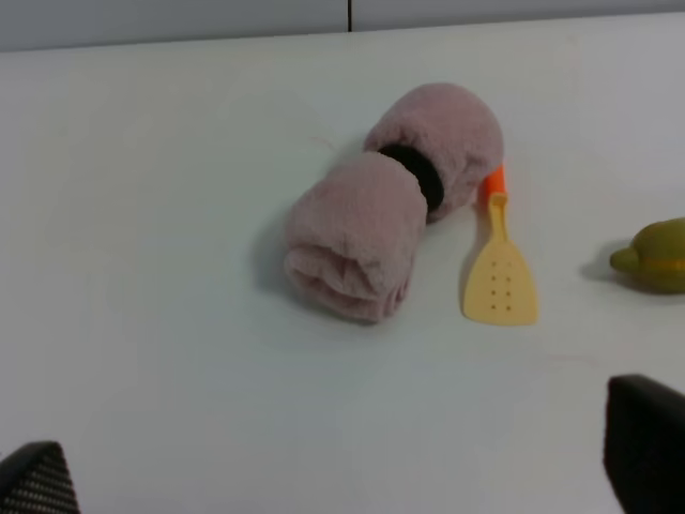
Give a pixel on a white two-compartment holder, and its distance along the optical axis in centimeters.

I don't see any white two-compartment holder in this image.

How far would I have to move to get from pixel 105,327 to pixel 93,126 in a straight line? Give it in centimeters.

approx. 21.5cm

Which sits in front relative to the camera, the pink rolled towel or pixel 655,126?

the pink rolled towel

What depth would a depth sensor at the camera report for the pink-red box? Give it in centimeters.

No pink-red box in view, so I can't say.

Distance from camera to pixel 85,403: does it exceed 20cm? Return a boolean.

true

